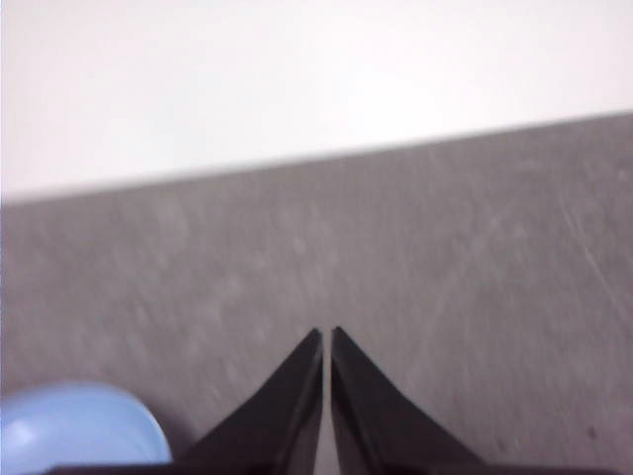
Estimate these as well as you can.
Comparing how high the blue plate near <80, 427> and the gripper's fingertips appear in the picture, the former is lower.
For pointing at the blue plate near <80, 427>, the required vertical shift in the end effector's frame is down.
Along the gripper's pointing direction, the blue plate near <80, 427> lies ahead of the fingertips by 13 cm.
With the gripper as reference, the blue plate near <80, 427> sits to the left.
